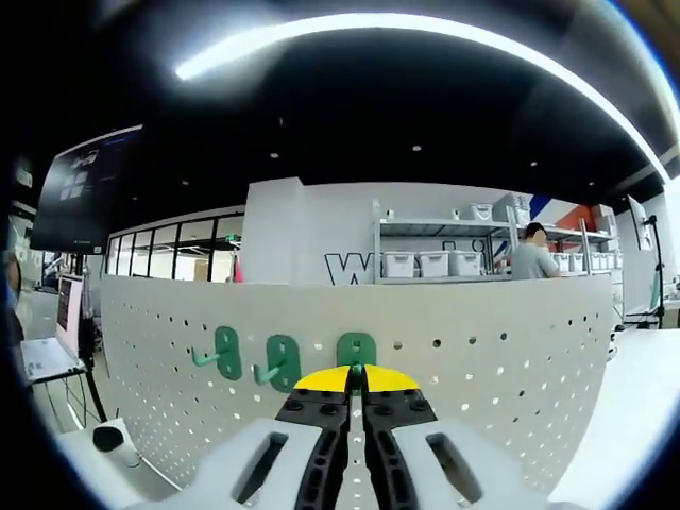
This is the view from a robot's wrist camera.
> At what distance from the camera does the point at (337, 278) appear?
2617 mm
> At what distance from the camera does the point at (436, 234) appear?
2515 mm
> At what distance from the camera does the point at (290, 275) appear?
2567 mm
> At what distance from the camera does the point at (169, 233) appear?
3500 mm
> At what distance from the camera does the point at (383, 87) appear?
1579 mm
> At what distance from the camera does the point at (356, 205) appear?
2746 mm
